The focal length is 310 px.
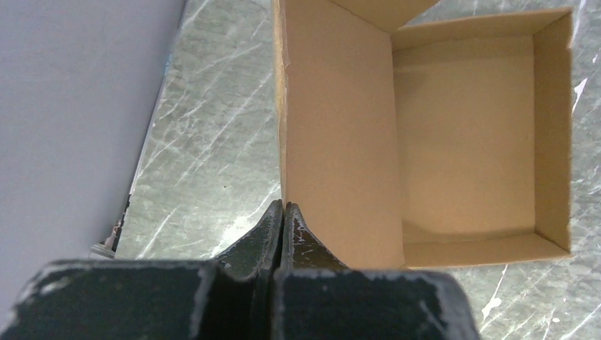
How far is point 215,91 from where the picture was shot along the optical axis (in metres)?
0.407

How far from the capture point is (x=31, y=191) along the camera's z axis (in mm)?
299

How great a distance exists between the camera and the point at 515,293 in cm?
39.9

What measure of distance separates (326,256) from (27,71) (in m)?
0.311

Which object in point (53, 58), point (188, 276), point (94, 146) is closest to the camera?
point (188, 276)

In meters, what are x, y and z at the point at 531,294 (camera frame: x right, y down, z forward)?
(0.302, 0.162, 0.398)

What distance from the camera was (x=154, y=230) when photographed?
42.7cm

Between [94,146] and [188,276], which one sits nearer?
[188,276]

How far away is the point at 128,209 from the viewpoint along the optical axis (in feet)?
1.401

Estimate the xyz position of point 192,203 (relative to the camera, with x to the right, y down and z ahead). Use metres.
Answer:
(-0.148, 0.046, 0.420)

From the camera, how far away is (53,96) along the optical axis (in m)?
0.285

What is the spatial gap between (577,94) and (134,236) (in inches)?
23.86

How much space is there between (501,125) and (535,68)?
77 millimetres

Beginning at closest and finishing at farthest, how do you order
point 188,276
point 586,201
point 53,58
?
point 188,276 < point 53,58 < point 586,201

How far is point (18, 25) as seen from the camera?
0.237m

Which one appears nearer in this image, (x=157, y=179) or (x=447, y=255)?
(x=447, y=255)

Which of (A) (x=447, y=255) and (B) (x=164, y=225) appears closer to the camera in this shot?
(A) (x=447, y=255)

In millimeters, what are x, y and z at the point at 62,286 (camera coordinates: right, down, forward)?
(-25, 12, 32)

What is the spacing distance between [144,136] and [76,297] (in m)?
0.438

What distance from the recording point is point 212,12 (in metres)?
0.400

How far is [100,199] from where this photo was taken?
1.327 feet

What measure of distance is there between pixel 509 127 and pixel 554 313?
0.251 meters

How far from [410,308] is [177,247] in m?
0.445
